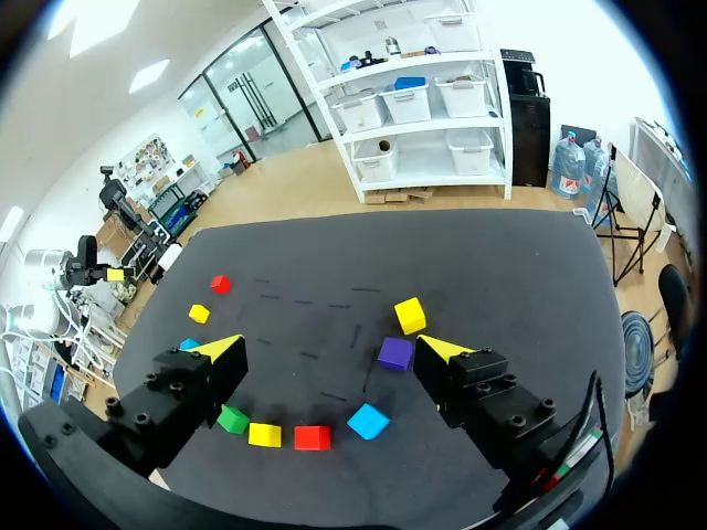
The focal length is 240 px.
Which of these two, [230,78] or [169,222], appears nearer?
[230,78]

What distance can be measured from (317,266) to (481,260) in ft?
0.901

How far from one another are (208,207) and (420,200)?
3473 mm

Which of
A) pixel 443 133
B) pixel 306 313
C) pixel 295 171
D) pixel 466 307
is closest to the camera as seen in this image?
pixel 466 307

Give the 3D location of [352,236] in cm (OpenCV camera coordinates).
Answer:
(2.8, -3.7, 43.6)

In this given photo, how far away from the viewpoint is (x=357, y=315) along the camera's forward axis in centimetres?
32.0

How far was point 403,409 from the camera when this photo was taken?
21.0 centimetres

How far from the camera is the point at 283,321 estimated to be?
0.361 metres

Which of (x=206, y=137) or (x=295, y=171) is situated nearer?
(x=295, y=171)

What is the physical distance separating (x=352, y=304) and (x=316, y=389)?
133mm

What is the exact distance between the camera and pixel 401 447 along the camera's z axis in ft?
0.588

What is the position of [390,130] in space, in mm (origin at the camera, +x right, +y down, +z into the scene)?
(322, -772, 1257)

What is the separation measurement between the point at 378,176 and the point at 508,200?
0.960 meters

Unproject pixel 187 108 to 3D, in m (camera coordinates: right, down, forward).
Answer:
(-3.061, -3.018, 3.287)

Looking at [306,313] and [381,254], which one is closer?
[306,313]

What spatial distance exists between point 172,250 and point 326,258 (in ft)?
8.296

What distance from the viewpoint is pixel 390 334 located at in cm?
28.2

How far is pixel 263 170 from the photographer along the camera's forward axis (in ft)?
11.415

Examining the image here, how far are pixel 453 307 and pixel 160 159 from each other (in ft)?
16.157

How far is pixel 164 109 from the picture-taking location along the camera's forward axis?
289.1cm

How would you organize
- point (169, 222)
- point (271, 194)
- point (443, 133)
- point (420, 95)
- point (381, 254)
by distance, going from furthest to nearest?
point (169, 222)
point (271, 194)
point (443, 133)
point (420, 95)
point (381, 254)

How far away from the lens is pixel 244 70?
100.36 inches

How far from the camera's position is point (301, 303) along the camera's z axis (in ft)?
1.227
